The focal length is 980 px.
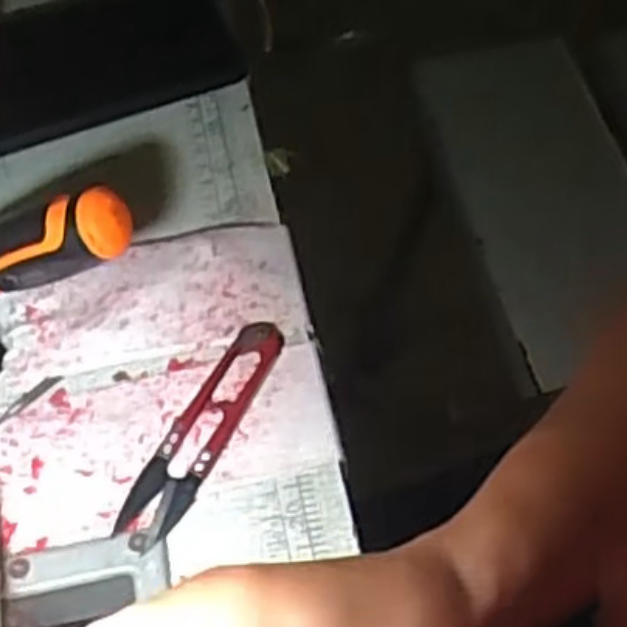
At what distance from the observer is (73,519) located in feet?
1.277

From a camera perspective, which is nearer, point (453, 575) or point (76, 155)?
point (453, 575)

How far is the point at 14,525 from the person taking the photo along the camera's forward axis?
0.387 metres

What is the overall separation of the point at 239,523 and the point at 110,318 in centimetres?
10.2

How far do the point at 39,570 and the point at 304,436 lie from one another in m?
0.113

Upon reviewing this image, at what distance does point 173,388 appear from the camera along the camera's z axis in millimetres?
417

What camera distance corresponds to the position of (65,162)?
1.564 feet

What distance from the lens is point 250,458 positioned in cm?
40.3

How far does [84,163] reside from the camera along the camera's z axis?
47.4cm

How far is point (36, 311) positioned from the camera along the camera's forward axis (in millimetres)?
432

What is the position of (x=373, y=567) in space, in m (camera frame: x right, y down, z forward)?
(0.016, 0.069, 0.273)

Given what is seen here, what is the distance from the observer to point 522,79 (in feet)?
2.704

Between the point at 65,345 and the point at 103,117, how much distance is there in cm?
13.0

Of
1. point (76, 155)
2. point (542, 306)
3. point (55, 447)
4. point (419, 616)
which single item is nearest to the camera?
point (419, 616)

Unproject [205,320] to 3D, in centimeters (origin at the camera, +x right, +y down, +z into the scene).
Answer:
(-4.7, 0.3, 42.9)

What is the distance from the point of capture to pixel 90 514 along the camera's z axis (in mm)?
390

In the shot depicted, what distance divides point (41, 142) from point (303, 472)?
21.0cm

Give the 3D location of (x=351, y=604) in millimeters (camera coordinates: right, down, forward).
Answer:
(10, 75, 260)

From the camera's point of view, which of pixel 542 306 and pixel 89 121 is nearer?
pixel 89 121

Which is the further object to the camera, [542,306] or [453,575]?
[542,306]

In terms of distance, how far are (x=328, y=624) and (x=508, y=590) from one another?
2.19 inches

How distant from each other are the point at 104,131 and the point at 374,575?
294 millimetres

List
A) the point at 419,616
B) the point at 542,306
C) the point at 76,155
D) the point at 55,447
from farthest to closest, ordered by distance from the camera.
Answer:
the point at 542,306, the point at 76,155, the point at 55,447, the point at 419,616
